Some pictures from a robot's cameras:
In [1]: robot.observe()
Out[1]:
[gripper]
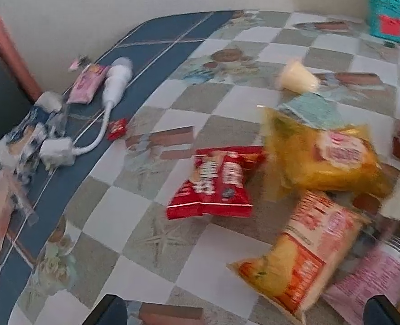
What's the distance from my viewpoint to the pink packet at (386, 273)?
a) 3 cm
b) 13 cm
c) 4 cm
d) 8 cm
b) 13 cm
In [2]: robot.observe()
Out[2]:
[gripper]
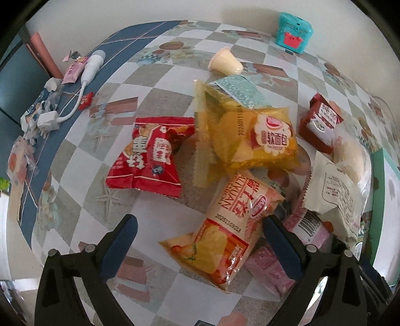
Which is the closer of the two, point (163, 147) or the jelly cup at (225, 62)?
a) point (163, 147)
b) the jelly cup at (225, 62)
a) point (163, 147)
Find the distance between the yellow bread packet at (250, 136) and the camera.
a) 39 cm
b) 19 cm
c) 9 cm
c) 9 cm
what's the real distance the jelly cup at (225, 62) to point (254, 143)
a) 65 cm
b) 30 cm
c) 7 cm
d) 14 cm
d) 14 cm
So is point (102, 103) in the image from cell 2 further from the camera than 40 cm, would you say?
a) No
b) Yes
a) No
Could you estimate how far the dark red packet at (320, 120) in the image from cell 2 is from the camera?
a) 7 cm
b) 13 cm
b) 13 cm
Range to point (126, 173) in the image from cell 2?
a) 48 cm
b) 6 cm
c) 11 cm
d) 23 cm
c) 11 cm
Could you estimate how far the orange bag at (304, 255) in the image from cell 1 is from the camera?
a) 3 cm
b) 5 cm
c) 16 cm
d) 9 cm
c) 16 cm
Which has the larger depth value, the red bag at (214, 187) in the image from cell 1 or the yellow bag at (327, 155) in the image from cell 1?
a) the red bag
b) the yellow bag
a) the red bag
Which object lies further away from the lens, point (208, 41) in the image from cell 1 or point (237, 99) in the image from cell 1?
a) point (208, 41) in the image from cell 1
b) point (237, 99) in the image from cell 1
a) point (208, 41) in the image from cell 1
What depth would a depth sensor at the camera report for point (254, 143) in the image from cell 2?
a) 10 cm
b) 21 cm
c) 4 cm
a) 10 cm
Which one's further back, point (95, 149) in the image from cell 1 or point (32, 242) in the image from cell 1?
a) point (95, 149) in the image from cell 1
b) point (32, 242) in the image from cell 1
a) point (95, 149) in the image from cell 1
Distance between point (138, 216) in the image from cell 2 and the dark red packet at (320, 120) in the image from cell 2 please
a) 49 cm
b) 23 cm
b) 23 cm
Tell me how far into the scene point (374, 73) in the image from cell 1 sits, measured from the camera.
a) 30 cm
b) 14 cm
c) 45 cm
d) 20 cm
a) 30 cm
